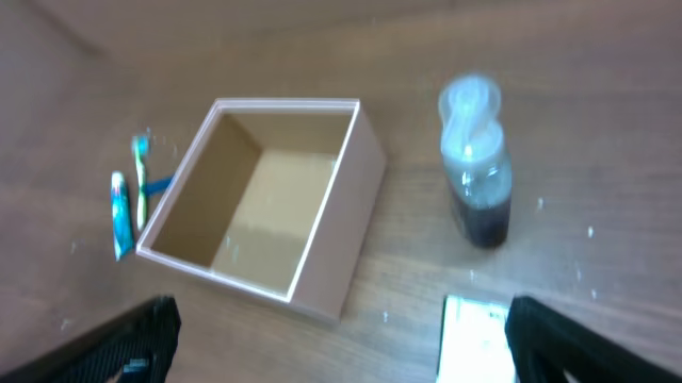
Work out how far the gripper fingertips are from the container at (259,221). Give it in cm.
34.4
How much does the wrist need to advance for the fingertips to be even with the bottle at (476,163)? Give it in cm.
13.7
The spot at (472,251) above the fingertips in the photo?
yes
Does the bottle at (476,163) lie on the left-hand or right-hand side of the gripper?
right
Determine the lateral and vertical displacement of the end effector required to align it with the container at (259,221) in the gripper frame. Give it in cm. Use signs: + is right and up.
-9.9, -14.1
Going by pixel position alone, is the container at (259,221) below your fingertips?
no
